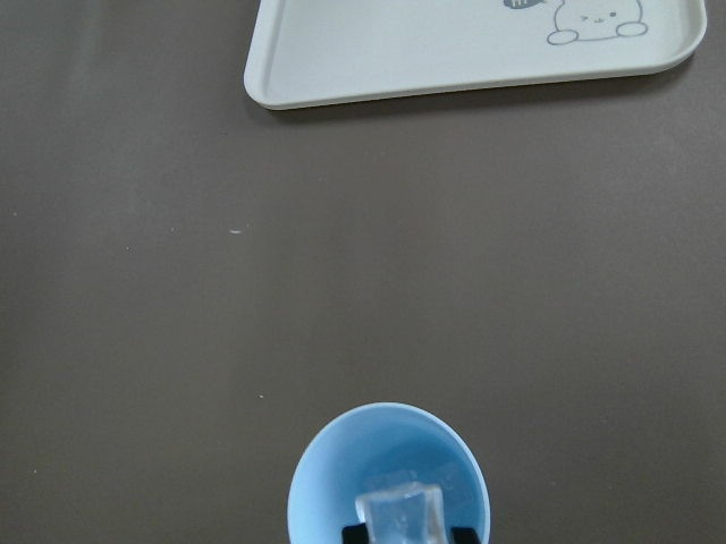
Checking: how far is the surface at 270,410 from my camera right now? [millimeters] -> 305 millimeters.
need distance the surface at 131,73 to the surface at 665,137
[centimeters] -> 41.5 centimeters.
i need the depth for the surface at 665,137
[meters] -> 0.299 meters.
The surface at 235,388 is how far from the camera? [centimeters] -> 31.7 centimeters.
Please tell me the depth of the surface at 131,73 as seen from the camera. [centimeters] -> 45.2 centimeters.
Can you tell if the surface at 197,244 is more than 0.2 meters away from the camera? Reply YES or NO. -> YES.
